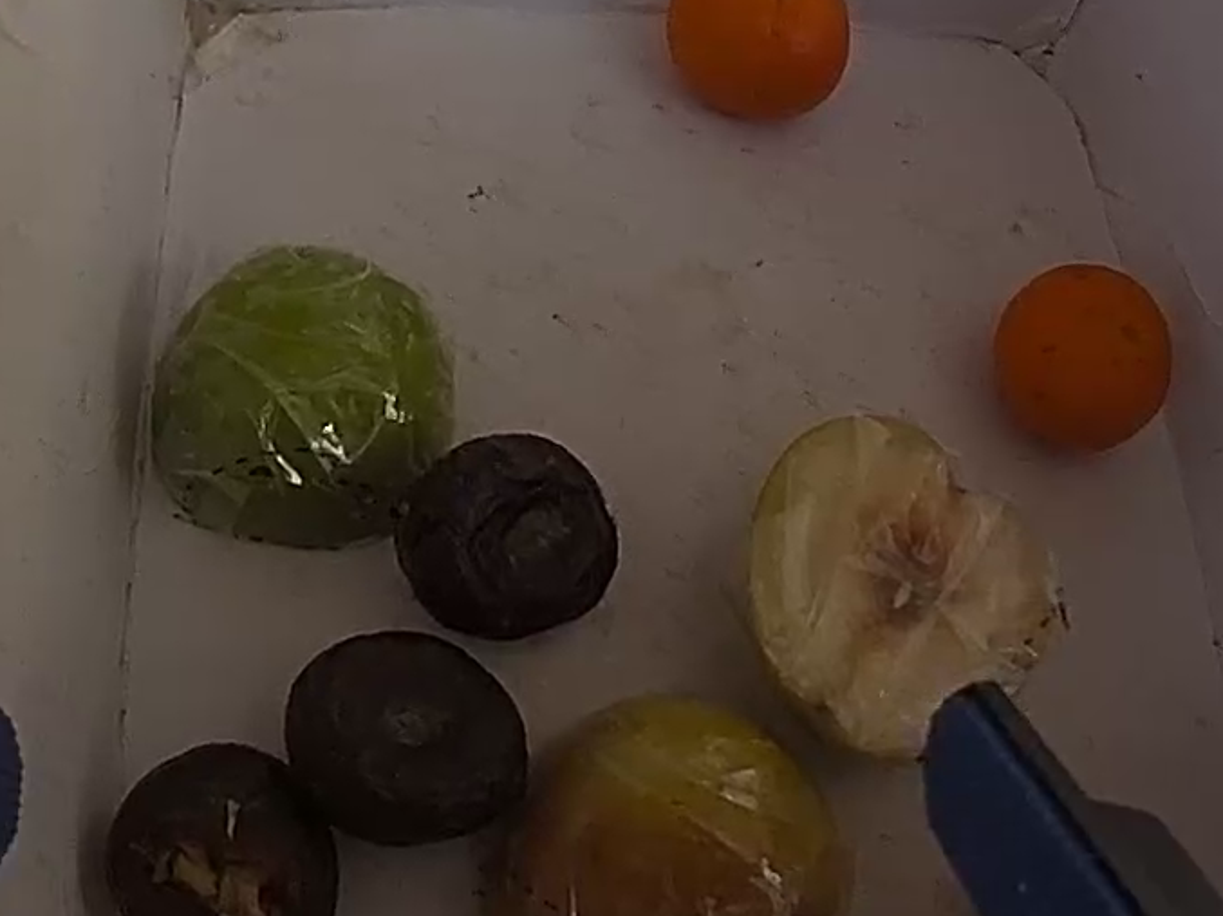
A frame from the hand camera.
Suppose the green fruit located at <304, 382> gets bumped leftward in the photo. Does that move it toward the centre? no
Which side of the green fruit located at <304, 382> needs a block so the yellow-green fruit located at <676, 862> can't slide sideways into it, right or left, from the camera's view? right
